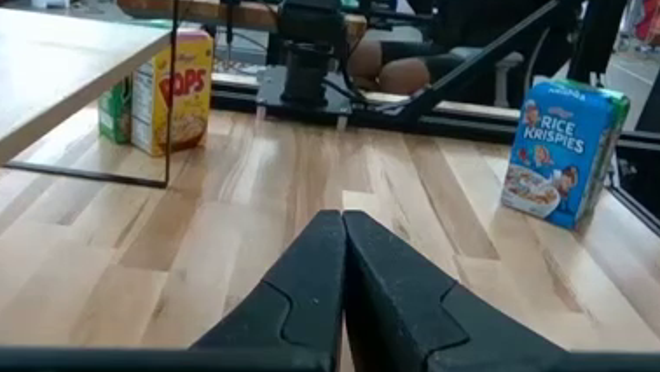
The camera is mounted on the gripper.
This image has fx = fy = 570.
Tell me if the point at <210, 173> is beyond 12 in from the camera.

Yep

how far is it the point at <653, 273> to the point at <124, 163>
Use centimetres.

50.1

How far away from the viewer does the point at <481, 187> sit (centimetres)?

63.4

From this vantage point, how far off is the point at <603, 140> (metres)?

0.530

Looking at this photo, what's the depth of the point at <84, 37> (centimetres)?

40.3

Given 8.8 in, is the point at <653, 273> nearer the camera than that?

Nope

